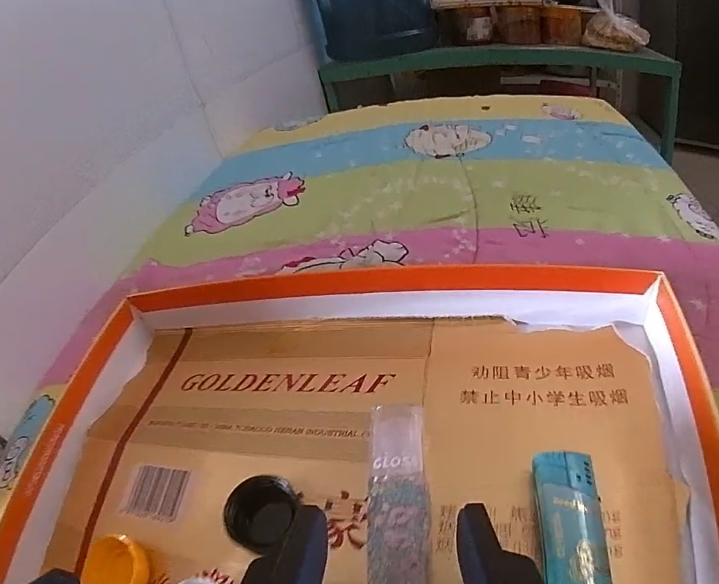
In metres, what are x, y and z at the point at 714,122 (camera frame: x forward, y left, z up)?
(1.487, -1.508, 0.876)

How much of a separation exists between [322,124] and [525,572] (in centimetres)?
59.0

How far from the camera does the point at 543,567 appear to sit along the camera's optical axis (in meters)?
0.12

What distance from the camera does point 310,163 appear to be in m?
0.47

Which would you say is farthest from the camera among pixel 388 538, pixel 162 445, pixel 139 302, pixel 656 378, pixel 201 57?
pixel 201 57

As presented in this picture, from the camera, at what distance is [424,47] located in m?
0.94

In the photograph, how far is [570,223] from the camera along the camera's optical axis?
0.28 metres

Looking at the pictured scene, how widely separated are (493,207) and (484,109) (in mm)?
273

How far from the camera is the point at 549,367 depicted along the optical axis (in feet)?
0.62

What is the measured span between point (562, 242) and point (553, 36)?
89.5cm

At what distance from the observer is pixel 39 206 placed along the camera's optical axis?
30.9cm

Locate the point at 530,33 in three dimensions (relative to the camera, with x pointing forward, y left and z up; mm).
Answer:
(888, -365, 623)

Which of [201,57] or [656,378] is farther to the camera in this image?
[201,57]

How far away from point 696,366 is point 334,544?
0.15m

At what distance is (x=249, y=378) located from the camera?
224 millimetres

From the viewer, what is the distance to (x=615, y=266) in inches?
9.54

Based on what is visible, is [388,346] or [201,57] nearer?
[388,346]
